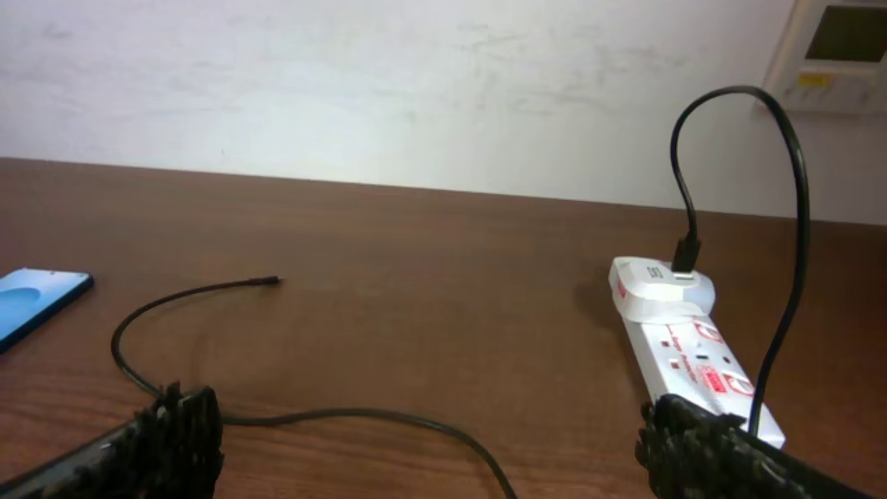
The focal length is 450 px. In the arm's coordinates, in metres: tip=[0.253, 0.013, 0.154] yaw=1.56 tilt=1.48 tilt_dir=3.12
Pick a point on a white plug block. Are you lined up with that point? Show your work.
White plug block: at (690, 368)
Spot straight below the gripper: below the image
Error right in the image ≈ 0.178 m
Error up in the image ≈ 0.163 m
Image right, in the arm's axes = (cos(yaw), sin(yaw)) = (cos(1.56), sin(1.56)) = (0.011, 1.000)
Image up, in the arm's axes = (-sin(yaw), cos(yaw)) = (-1.000, 0.011)
Move = error right × image right + error up × image up = 0.178 × (0.011, 1.000) + 0.163 × (-1.000, 0.011) = (-0.161, 0.180) m
Target = tip + move = (0.253, 0.013) + (-0.161, 0.180) = (0.092, 0.193) m
Length of the move = √((-0.161)² + 0.180²) = 0.241 m
Lined up (within 0.02 m)? 0.241 ≥ 0.02, so no
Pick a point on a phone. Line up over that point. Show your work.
Phone: at (38, 291)
Spot straight below the gripper: below the image
Error right in the image ≈ -0.336 m
Error up in the image ≈ 0.241 m
Image right, in the arm's axes = (cos(yaw), sin(yaw)) = (cos(1.56), sin(1.56)) = (0.011, 1.000)
Image up, in the arm's axes = (-sin(yaw), cos(yaw)) = (-1.000, 0.011)
Move = error right × image right + error up × image up = -0.336 × (0.011, 1.000) + 0.241 × (-1.000, 0.011) = (-0.245, -0.333) m
Target = tip + move = (0.253, 0.013) + (-0.245, -0.333) = (0.008, -0.320) m
Length of the move = √((-0.245)² + (-0.333)²) = 0.413 m
Lined up before moving (within 0.02 m)? 0.413 ≥ 0.02, so no
